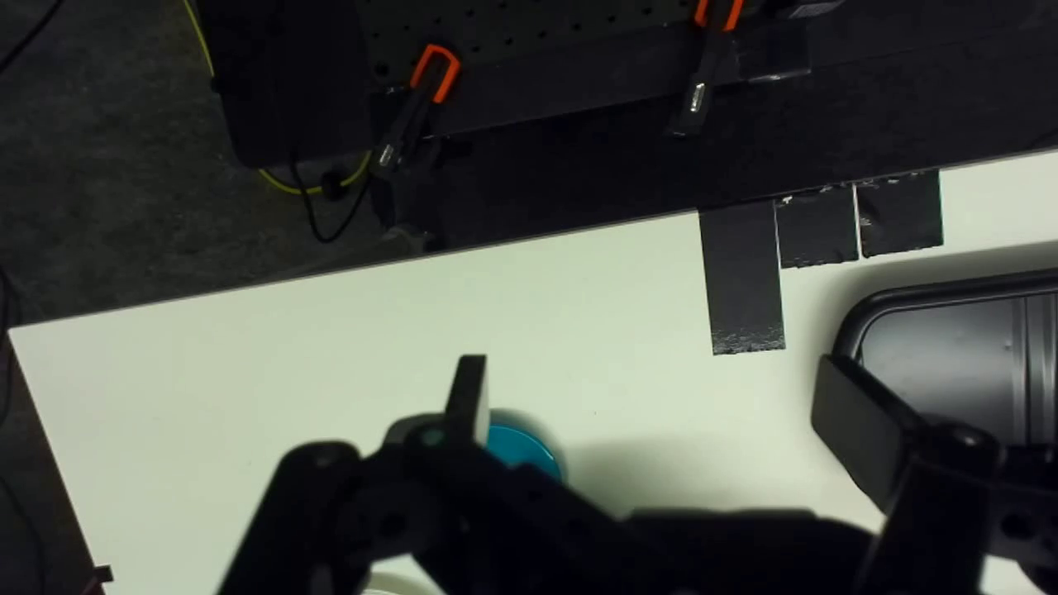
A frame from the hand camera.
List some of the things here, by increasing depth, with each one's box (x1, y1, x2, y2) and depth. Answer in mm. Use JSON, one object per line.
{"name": "black tape strip", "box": [856, 170, 943, 258], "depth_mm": 401}
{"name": "black metal tray", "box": [833, 269, 1058, 445], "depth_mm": 406}
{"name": "black tape strip", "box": [774, 186, 859, 269], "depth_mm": 412}
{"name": "black tape strip", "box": [699, 201, 785, 355], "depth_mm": 425}

